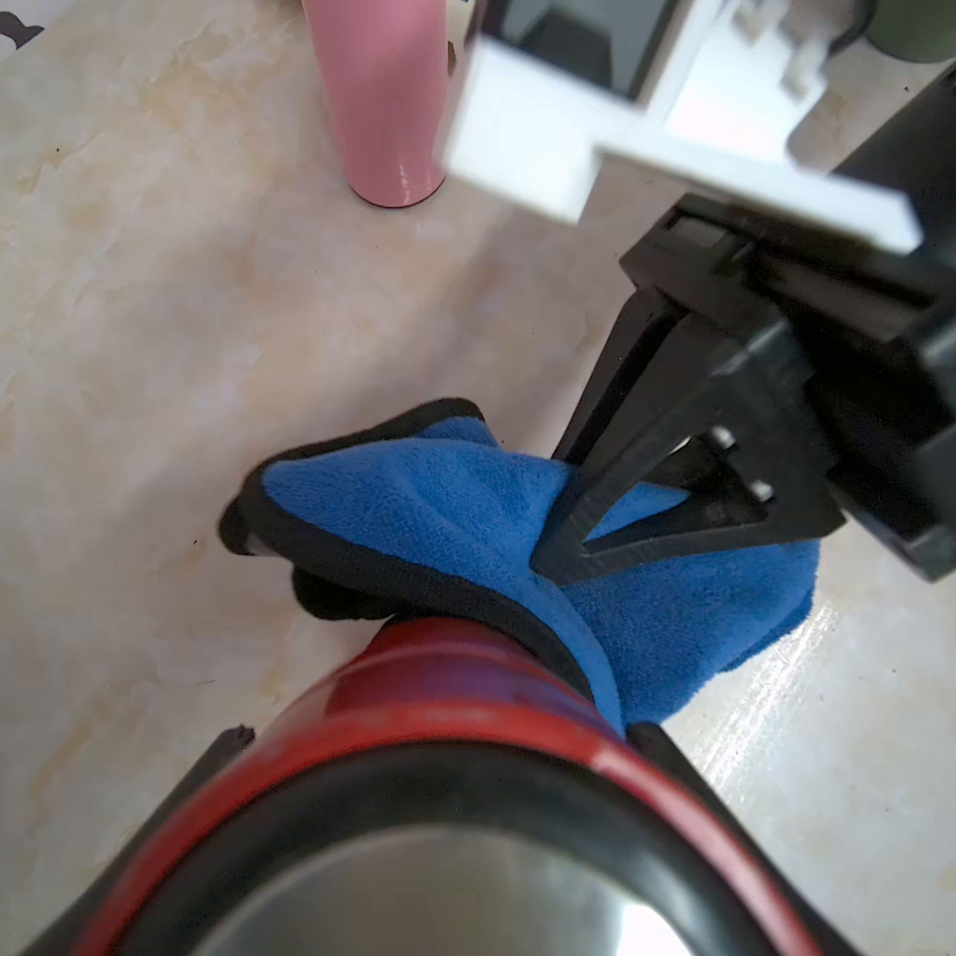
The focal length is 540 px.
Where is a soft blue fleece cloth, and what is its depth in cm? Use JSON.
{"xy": [432, 499], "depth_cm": 13.5}
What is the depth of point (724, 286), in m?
0.12
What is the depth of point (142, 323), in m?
0.30
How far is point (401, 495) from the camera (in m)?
0.13
